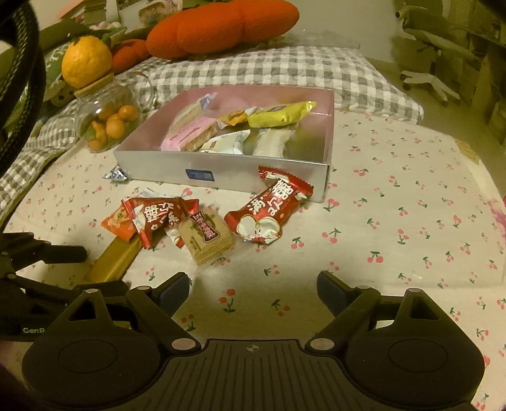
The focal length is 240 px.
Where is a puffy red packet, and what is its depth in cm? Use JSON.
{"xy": [259, 221], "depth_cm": 18.9}
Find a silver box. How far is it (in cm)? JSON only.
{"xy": [139, 156], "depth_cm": 23.8}
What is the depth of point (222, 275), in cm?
17.8
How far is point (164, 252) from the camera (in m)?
0.199
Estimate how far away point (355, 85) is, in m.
0.324
